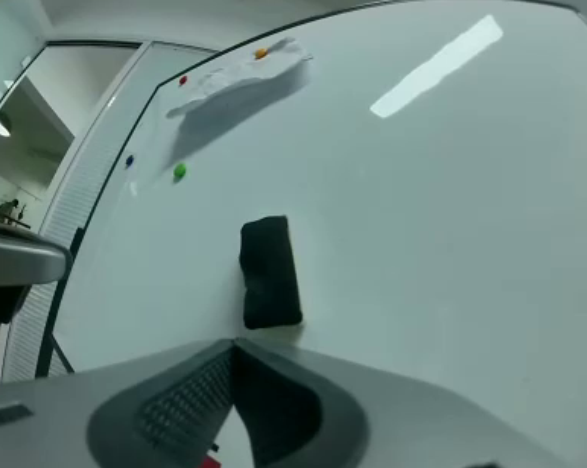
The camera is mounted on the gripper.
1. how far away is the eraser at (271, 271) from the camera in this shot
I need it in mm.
It's 212 mm away.
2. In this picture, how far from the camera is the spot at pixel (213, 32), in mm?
The depth is 1340 mm.
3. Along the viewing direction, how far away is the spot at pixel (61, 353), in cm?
It's roughly 32.8 cm from the lens.
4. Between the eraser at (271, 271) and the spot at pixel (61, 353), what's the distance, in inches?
That's roughly 22.4 in.
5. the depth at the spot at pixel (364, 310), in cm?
20.9 cm, roughly.
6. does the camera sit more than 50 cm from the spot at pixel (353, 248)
no
